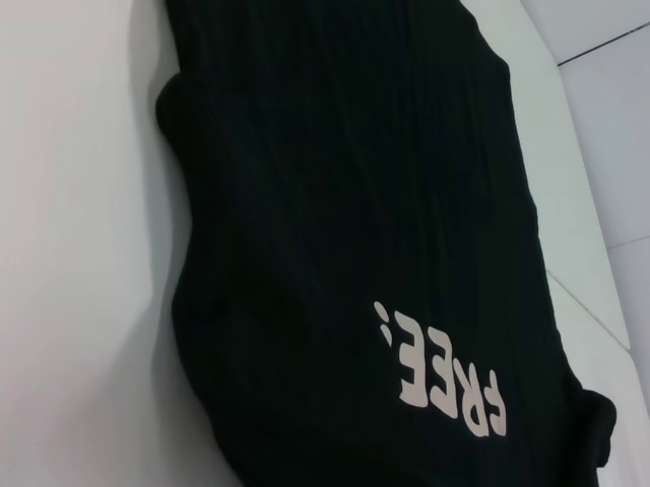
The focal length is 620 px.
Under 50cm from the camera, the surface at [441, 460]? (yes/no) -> Yes.
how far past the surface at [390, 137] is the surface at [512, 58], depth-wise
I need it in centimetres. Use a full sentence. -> In this image, the surface at [512, 58] is behind the surface at [390, 137] by roughly 42.1cm.
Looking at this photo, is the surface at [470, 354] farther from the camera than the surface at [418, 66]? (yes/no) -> No.
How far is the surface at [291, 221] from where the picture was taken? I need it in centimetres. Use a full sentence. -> The z-distance from the camera to the surface at [291, 221] is 30.2cm.
